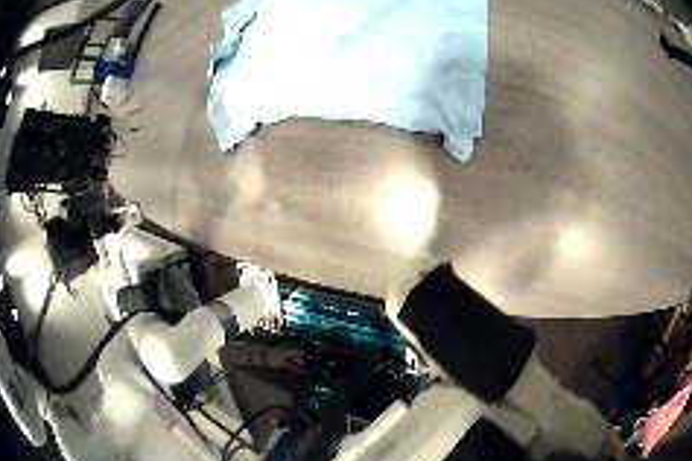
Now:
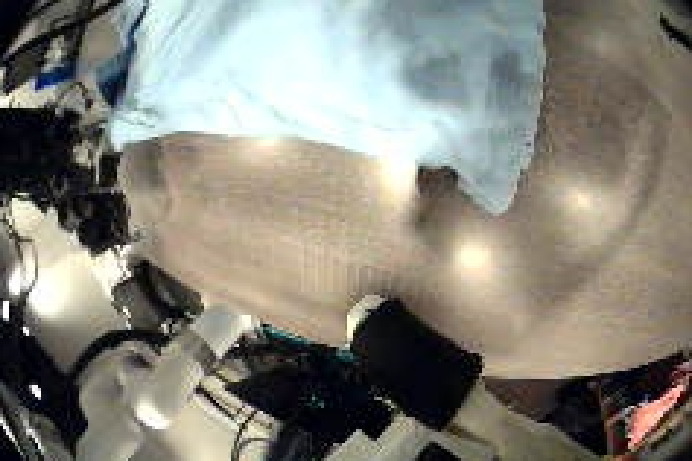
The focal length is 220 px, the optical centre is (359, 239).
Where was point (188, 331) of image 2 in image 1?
[215, 301]
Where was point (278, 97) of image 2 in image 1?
[351, 111]
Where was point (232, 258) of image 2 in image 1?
[289, 218]
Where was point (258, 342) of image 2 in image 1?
[274, 333]
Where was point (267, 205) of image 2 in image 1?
[331, 174]
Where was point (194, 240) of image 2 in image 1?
[255, 208]
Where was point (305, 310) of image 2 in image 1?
[342, 258]
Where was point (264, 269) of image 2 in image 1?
[316, 224]
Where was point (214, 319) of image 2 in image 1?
[243, 296]
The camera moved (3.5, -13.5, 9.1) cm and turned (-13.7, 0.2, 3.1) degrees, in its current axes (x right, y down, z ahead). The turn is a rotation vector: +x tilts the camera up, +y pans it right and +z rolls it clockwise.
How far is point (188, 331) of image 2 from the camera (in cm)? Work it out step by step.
In image 1: (215, 301)
Lens distortion: too large to triangulate
Estimated depth ≈ 35.2 cm
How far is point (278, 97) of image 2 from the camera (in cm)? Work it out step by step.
In image 1: (351, 111)
Lens distortion: too large to triangulate
Estimated depth ≈ 13.9 cm
